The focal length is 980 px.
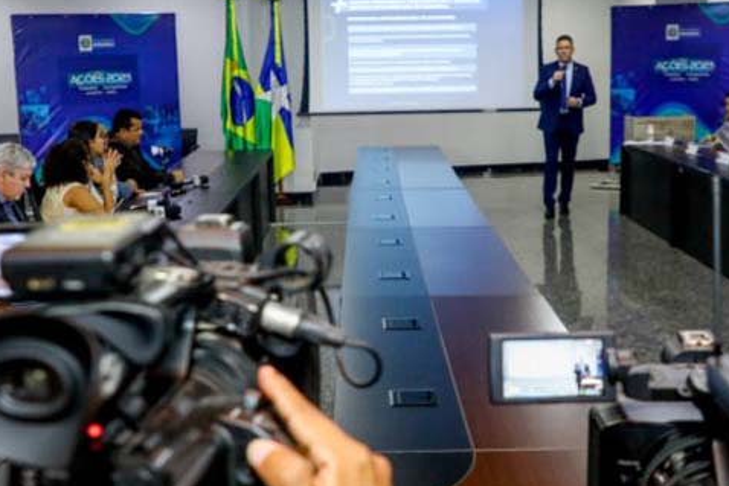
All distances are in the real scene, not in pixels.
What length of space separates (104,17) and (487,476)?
8189mm

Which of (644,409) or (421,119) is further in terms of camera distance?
(421,119)

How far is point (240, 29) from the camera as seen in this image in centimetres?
1100

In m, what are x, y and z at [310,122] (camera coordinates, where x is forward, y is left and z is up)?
(10.93, 0.61, 1.35)

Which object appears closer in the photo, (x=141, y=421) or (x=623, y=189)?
(x=141, y=421)

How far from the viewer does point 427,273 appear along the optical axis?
408 centimetres

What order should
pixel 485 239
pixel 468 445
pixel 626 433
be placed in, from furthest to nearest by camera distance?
pixel 485 239, pixel 468 445, pixel 626 433

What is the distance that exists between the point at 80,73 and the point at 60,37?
38 cm

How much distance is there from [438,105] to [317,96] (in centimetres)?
144

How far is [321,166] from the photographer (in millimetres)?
12285

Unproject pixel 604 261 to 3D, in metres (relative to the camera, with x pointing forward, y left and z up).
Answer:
(7.17, -1.77, -0.13)

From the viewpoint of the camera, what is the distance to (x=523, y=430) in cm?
232

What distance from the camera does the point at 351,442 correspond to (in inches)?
28.4

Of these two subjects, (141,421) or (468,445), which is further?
(468,445)

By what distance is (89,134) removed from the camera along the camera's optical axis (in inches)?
232

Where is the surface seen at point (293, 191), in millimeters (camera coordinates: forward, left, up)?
(10710, 777, 571)

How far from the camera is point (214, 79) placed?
12413 mm

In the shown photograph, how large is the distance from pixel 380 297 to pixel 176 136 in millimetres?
6545

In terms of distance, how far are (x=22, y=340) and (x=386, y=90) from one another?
9774 mm

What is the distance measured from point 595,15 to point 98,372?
13.0 meters

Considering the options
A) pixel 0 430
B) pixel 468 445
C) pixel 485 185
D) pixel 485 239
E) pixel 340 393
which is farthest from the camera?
pixel 485 185

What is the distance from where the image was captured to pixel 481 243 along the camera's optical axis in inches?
184

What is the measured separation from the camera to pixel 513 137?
40.8 ft
